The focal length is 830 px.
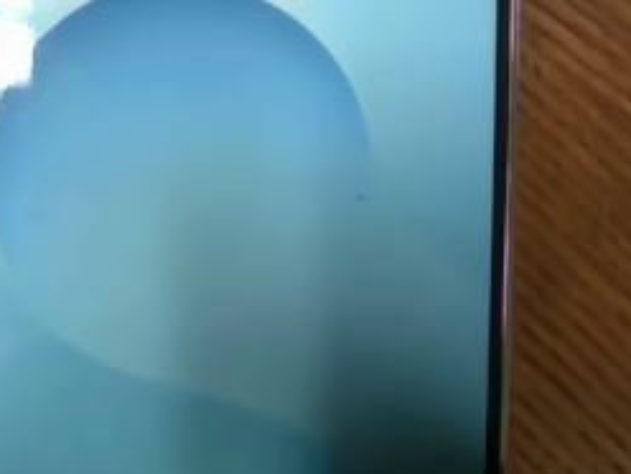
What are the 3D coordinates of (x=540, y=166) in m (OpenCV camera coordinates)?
(0.026, -0.008, 0.103)

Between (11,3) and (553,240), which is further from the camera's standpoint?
(553,240)

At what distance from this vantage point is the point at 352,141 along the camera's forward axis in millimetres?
88

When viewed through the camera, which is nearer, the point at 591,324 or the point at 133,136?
the point at 133,136

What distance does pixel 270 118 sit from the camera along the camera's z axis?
87 millimetres

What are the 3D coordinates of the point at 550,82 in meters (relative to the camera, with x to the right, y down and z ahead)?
(0.027, -0.018, 0.103)

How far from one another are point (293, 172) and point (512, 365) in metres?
0.039

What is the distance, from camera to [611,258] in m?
0.105

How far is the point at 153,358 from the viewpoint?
3.42 inches

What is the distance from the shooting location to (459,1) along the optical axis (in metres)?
0.089

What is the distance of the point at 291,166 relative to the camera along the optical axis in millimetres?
87

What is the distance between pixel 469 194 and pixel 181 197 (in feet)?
0.100

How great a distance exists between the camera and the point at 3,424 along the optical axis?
0.280 ft

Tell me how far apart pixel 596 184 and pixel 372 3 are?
0.037 m

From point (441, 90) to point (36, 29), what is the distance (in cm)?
4.3

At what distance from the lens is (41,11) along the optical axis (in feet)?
0.271

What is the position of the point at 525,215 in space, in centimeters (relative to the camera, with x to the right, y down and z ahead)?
(2.5, -0.3, 10.3)

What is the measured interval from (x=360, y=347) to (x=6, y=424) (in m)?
0.039

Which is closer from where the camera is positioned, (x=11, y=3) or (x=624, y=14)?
(x=11, y=3)

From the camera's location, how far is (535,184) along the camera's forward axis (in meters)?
0.103
